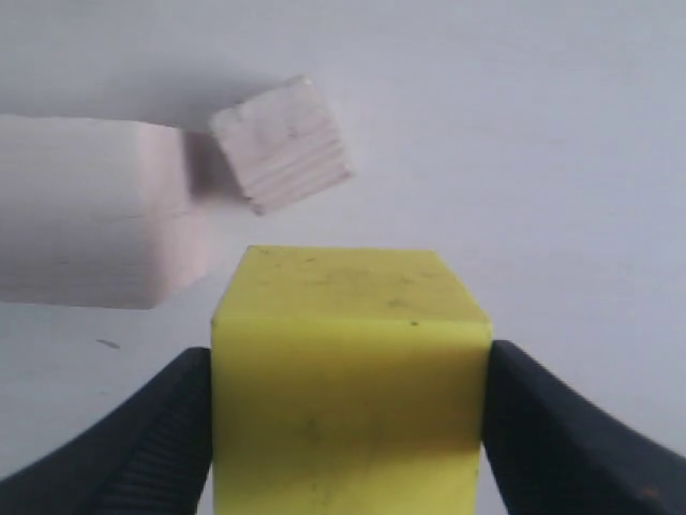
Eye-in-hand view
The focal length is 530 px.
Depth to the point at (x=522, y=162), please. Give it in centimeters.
27.6 centimeters or so.
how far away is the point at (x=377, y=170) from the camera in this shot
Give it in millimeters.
I'd estimate 283 millimeters.
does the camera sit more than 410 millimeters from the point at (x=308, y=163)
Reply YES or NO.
NO
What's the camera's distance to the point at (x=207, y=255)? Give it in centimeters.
Maybe 29.0 centimeters.
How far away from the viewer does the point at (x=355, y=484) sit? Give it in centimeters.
Roughly 9.7 centimeters from the viewpoint.
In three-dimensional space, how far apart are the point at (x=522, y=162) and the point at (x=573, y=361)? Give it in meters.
Straight line: 0.112 meters.
